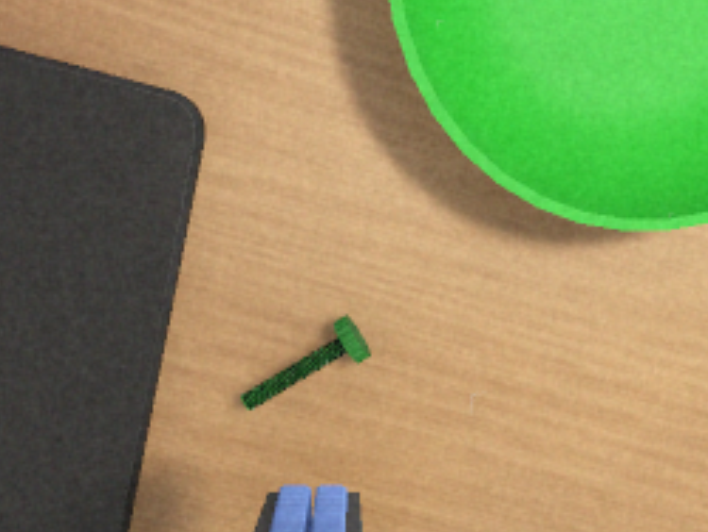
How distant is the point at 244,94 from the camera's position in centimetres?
23.2

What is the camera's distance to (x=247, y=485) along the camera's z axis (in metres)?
0.255

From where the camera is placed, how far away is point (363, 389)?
0.248 metres

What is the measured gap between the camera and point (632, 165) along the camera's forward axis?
0.725 feet

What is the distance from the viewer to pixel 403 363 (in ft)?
0.809

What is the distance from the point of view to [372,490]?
0.255m

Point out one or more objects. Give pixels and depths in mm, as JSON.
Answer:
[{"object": "bolt", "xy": [312, 363], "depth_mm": 237}, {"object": "phone", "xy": [29, 309], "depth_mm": 236}]
